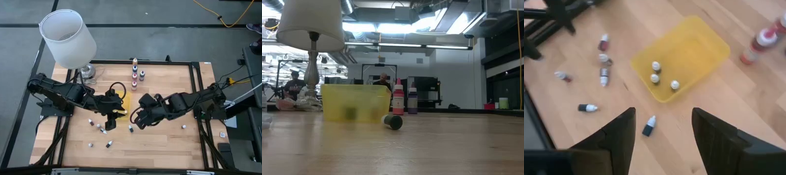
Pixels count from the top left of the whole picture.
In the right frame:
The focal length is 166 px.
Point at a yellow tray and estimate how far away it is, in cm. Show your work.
Position in the image: (693, 45)
Endpoints: (645, 84), (716, 33)
Span in pixels = √((716 − 645)² + (84 − 33)²) = 87 px
True span ≈ 22.3 cm
Distance = focal length × true span ÷ span in pixels = 166 × 22.3 ÷ 87 = 42.5 cm
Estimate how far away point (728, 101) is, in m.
0.38
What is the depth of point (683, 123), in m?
0.38
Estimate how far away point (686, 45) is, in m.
0.43
